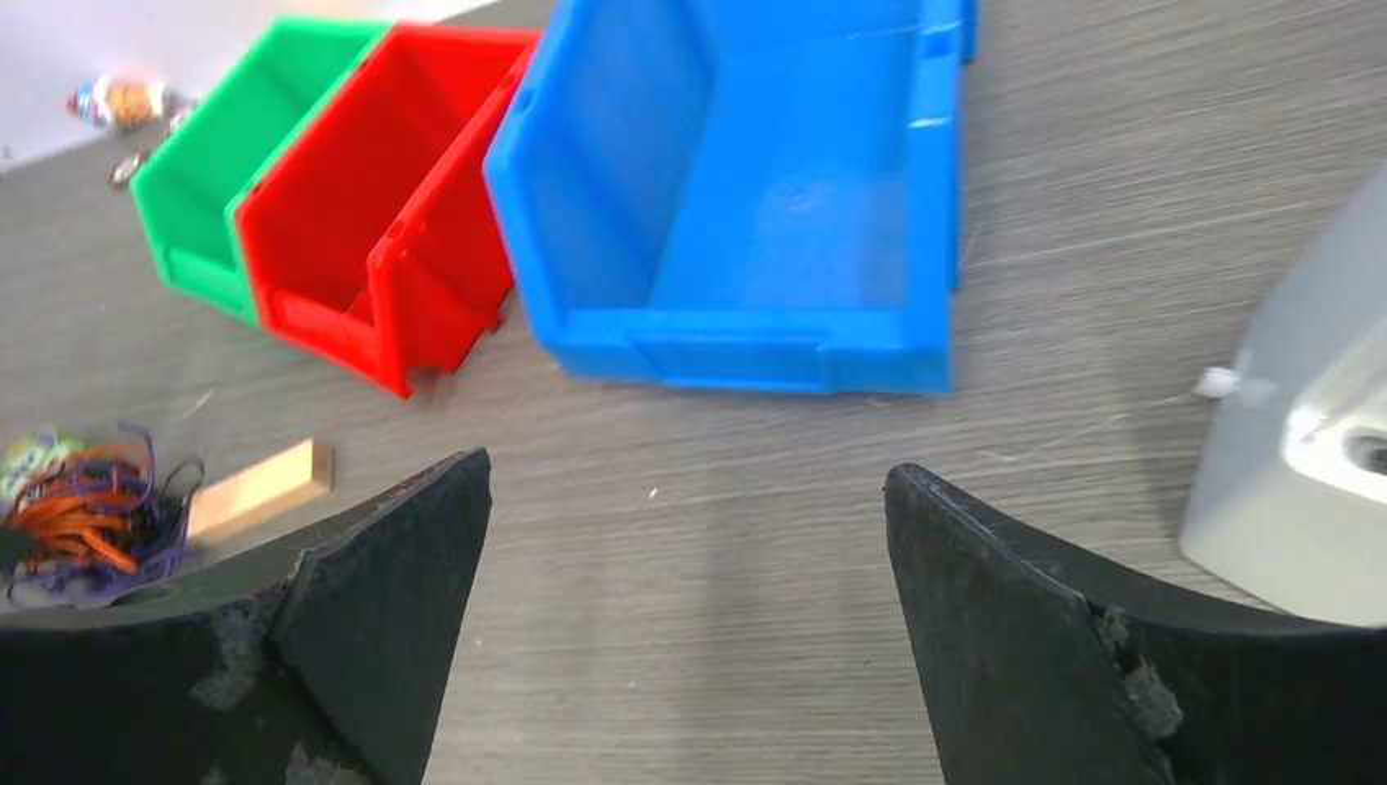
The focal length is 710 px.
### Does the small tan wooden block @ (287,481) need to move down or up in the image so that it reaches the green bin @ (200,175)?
up

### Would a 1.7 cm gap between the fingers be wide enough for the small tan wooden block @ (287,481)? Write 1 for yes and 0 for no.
0

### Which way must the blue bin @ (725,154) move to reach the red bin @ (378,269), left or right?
left

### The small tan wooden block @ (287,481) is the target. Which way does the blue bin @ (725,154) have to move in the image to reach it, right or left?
left

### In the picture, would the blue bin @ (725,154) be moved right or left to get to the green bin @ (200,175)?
left

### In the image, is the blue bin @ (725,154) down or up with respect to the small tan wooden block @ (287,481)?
up

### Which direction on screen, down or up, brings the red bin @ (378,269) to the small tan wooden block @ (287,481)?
down

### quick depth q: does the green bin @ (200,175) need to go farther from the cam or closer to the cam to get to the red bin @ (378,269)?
closer

